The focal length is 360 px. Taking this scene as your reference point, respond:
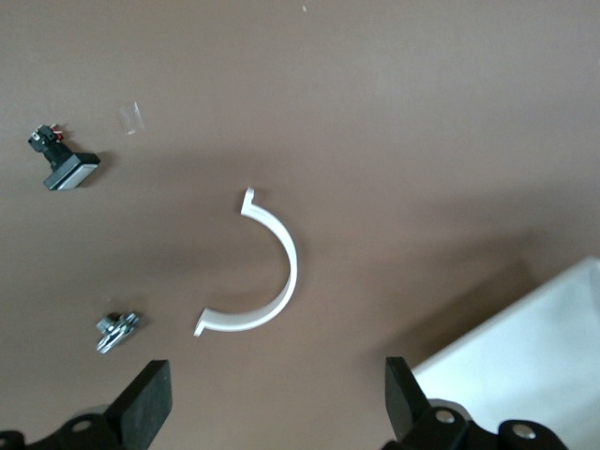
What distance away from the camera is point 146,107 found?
1.263ft

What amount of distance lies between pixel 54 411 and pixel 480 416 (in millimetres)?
594

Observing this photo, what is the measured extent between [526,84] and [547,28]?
0.056m

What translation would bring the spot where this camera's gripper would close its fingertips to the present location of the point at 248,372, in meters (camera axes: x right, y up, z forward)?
(-0.063, -0.133, 0.327)

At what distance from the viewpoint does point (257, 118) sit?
1.290ft

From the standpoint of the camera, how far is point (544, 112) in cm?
40.4

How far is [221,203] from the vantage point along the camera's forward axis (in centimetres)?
42.0

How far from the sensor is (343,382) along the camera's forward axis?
503 millimetres

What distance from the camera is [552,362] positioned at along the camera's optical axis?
48.9cm

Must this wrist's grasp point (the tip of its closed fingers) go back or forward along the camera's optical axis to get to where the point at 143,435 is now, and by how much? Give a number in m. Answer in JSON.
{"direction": "back", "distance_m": 0.039}

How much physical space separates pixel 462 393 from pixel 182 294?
0.403m

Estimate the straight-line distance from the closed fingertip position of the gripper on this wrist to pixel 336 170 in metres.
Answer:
0.285

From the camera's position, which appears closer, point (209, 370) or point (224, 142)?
point (224, 142)

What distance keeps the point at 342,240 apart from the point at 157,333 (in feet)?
0.877

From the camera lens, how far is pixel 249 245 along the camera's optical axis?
1.431ft

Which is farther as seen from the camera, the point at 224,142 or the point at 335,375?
the point at 335,375

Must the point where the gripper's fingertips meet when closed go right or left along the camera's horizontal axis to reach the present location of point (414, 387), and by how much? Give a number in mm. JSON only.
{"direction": "right", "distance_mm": 48}

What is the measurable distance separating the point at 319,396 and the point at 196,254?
26.3 centimetres

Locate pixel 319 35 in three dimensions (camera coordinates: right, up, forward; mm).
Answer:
(17, 199, 371)

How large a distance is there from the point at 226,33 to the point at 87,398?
1.641 ft

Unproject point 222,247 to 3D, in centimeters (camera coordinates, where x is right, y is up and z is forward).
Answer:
(-9.6, -2.1, 43.6)

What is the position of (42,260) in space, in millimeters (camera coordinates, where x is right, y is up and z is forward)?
(-312, -37, 431)

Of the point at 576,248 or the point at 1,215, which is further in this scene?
the point at 576,248

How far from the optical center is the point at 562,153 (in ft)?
1.372

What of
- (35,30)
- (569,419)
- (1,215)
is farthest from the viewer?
(569,419)

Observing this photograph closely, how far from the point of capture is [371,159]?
16.22 inches

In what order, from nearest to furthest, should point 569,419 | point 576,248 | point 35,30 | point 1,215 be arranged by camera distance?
1. point 35,30
2. point 1,215
3. point 576,248
4. point 569,419
